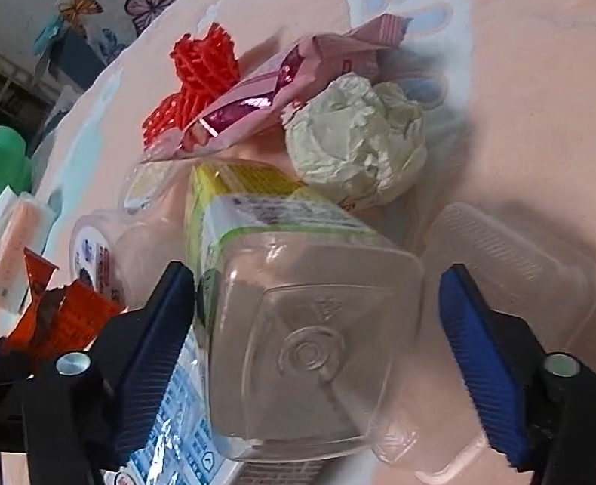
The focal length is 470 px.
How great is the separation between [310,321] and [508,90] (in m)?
0.126

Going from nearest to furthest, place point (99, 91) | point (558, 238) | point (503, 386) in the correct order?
1. point (503, 386)
2. point (558, 238)
3. point (99, 91)

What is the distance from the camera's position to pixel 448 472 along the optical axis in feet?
0.428

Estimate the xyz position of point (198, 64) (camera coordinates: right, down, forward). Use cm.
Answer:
(-6.5, -11.1, 27.6)

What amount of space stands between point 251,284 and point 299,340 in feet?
0.054

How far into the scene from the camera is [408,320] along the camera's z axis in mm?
104

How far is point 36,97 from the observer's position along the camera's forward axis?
1983 mm

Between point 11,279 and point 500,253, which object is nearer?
point 500,253

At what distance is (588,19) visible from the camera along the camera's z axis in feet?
0.455

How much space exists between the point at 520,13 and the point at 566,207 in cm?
9.3

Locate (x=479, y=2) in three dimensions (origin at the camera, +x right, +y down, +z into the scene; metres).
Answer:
(0.086, -0.109, 0.184)

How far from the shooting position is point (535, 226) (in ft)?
0.453

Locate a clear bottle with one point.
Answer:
(305,338)

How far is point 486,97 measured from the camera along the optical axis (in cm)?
16.7

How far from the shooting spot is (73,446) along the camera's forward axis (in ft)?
0.200

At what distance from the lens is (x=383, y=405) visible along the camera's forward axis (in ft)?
0.367

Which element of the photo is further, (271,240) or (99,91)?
(99,91)

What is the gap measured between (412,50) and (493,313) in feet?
0.521
